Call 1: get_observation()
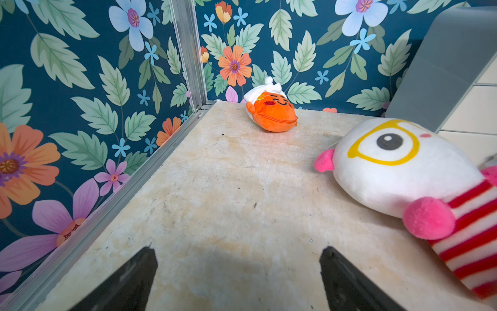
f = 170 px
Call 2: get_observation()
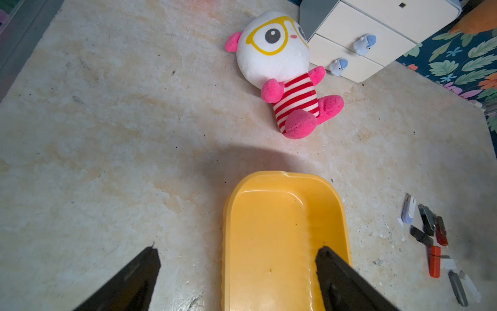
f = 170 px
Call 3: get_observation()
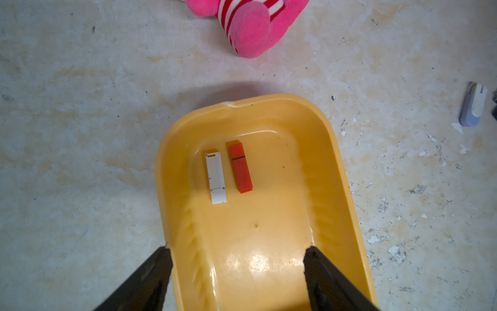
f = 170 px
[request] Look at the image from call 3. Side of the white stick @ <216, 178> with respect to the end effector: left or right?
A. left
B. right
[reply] A. left
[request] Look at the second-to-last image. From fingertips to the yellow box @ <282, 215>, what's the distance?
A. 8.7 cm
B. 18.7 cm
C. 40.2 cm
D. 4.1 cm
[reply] B. 18.7 cm
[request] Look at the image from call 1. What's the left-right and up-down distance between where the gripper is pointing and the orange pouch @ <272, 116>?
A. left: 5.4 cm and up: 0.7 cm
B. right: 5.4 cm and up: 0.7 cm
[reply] B. right: 5.4 cm and up: 0.7 cm
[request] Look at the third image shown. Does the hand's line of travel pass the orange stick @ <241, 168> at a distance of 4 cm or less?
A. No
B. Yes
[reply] B. Yes
